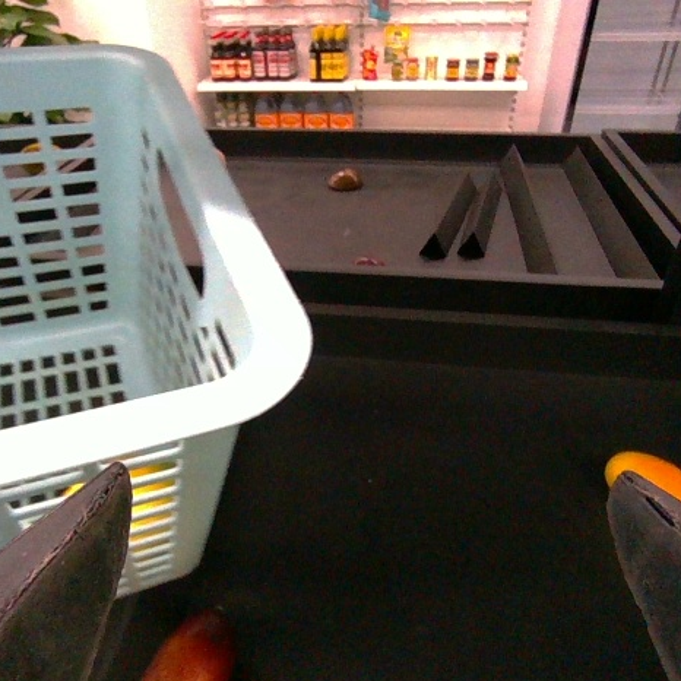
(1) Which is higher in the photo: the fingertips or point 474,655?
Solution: the fingertips
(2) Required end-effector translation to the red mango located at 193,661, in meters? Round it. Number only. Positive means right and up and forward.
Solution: -0.10, -0.34, 0.18
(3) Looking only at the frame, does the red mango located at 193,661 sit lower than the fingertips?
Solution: yes
